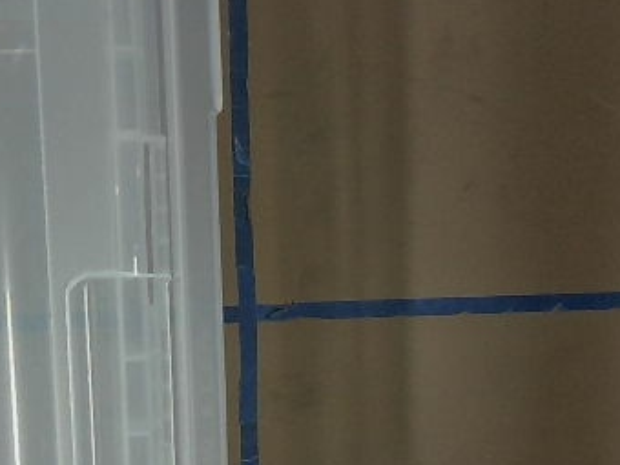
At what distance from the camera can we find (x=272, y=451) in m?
0.474

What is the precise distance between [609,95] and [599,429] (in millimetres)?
187

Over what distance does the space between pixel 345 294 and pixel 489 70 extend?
144mm

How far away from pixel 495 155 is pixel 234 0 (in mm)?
165

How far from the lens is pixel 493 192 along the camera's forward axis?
48.7cm

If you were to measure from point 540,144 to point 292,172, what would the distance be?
13.7cm

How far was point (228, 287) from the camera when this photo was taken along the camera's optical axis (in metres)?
0.468

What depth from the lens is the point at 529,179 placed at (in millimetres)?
489

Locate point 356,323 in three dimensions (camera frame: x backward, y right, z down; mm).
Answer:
(-479, 26, 51)

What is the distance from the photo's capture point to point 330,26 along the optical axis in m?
0.472

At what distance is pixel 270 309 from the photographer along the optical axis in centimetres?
47.2

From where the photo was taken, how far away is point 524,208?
49.0 centimetres

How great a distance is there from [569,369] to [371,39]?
0.707 feet

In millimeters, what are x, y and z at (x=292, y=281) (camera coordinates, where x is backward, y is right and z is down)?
(-473, -10, 27)

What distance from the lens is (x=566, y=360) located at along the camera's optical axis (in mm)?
495

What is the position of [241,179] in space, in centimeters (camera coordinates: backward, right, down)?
(-46.7, -3.8, -2.9)

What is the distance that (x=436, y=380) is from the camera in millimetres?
486

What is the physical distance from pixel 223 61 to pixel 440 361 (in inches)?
8.07
